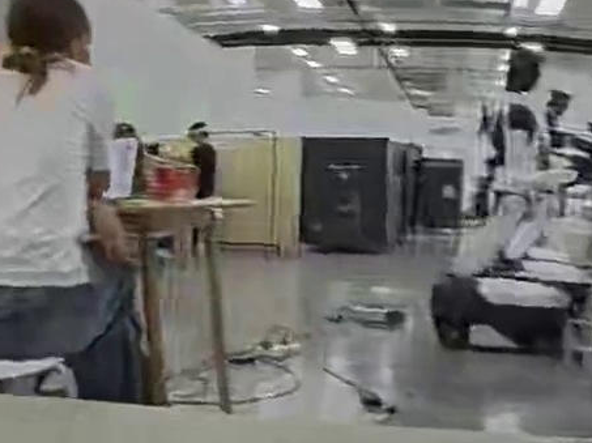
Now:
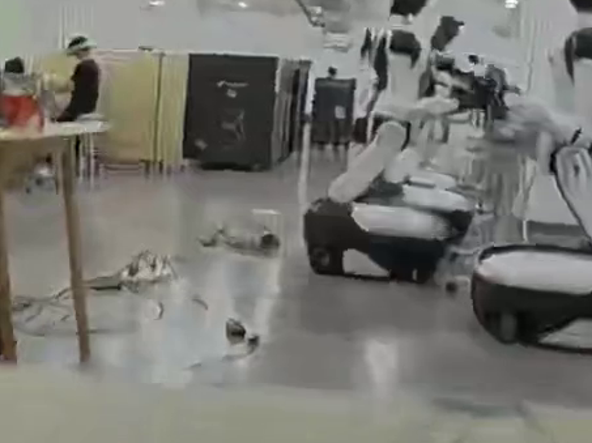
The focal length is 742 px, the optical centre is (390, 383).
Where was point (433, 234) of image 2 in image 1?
[558, 305]
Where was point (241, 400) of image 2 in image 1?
[425, 440]
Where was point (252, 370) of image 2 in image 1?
[392, 436]
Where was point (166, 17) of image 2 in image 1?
[274, 104]
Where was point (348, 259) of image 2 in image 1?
[474, 332]
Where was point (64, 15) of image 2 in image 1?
[180, 101]
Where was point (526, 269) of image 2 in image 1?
out of view
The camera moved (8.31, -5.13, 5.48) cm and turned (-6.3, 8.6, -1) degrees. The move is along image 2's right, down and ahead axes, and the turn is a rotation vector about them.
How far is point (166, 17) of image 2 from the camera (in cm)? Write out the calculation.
Same point in image 1: (274, 104)
Lens distortion: too large to triangulate
Depth by eye ≈ 700.1 cm
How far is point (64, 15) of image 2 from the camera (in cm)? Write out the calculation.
Same point in image 1: (180, 101)
Lens distortion: too large to triangulate
Depth by eye ≈ 653.7 cm
